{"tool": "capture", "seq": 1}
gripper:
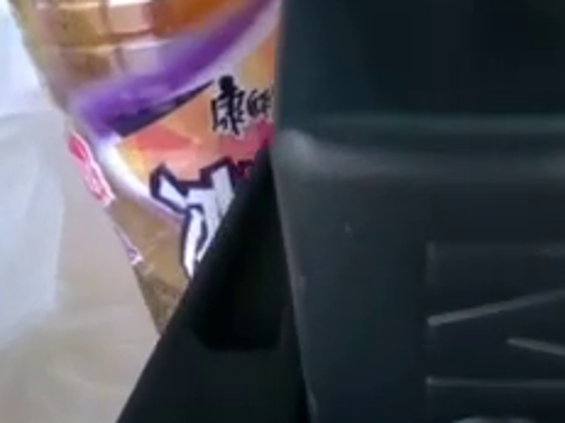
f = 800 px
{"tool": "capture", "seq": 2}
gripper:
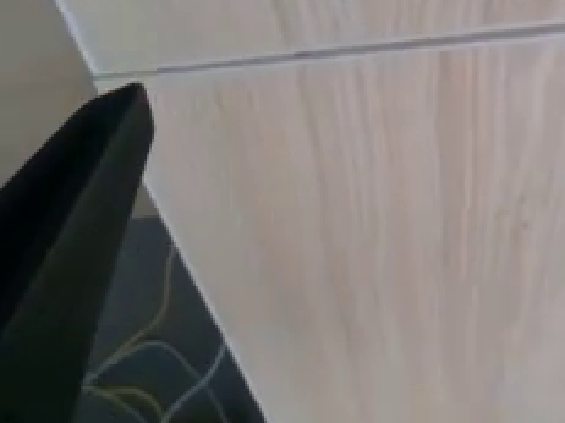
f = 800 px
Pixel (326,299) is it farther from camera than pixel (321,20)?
Yes.
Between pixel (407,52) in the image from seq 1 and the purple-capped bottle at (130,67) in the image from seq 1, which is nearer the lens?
Pixel (407,52) in the image from seq 1.
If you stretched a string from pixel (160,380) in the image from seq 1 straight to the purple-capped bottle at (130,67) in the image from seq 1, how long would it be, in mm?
91 mm.
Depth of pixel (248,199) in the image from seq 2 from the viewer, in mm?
493 mm.
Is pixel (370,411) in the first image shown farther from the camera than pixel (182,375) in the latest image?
No.
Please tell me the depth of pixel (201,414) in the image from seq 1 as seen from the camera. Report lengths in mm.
76 mm.
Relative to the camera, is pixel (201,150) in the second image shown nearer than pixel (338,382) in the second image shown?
Yes.
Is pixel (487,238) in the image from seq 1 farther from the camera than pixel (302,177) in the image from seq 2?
No.
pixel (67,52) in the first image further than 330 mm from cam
No.
